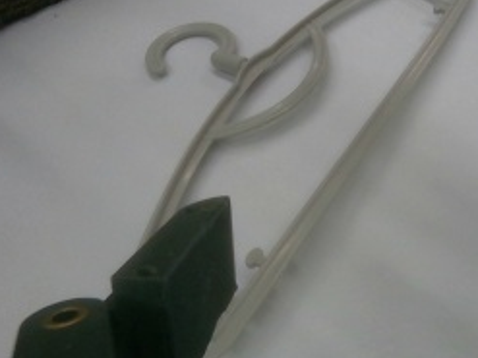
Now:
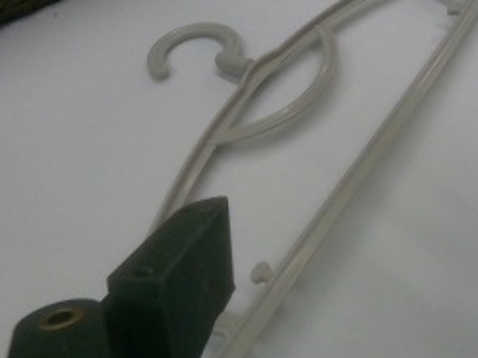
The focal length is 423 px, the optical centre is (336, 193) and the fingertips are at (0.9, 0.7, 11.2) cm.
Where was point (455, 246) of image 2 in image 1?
[444, 236]
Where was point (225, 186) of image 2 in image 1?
[222, 179]
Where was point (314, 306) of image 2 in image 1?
[305, 289]
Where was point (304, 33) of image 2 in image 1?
[296, 32]
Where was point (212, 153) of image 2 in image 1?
[208, 147]
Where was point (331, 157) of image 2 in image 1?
[322, 150]
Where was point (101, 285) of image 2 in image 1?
[105, 283]
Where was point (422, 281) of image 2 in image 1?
[410, 268]
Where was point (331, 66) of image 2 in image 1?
[322, 63]
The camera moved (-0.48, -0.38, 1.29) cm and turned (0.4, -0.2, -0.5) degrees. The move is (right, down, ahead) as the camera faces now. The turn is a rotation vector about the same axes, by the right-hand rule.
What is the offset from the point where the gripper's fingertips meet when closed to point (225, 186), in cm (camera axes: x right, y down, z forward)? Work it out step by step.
In image 1: (222, 179)
Lens distortion: small
With the camera's turn undone = (222, 179) rotated by (-0.4, 0.2, 0.5) degrees = (224, 181)
Shift in y = 181 - 186 = -5 px, too small to triangulate
Depth ~ 23.2 cm
Right of the camera = (x - centre x) * depth / focal length = (225 - 336) * 23.2 / 423 = -6.1 cm
Down from the camera = (y - centre y) * depth / focal length = (186 - 193) * 23.2 / 423 = -0.4 cm
Offset = (right, down, depth) - fingertips = (-6.1, -0.4, 23.2) - (0.9, 0.7, 11.2) = (-7.0, -1.1, 12.0) cm
Would the fingertips close on that exact spot? no
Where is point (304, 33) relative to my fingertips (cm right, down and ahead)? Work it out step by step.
In image 1: (296, 32)
Lens distortion: small
With the camera's turn undone = (296, 32) rotated by (-0.4, 0.2, 0.5) degrees = (299, 35)
Shift in x = 299 - 304 = -5 px, too small to triangulate
Depth ~ 29.0 cm
Right of the camera = (x - centre x) * depth / focal length = (304 - 336) * 29.0 / 423 = -2.2 cm
Down from the camera = (y - centre y) * depth / focal length = (33 - 193) * 29.0 / 423 = -11.0 cm
Offset = (right, down, depth) - fingertips = (-2.2, -11.0, 29.0) - (0.9, 0.7, 11.2) = (-3.1, -11.7, 17.8) cm
Would the fingertips close on that exact spot? no
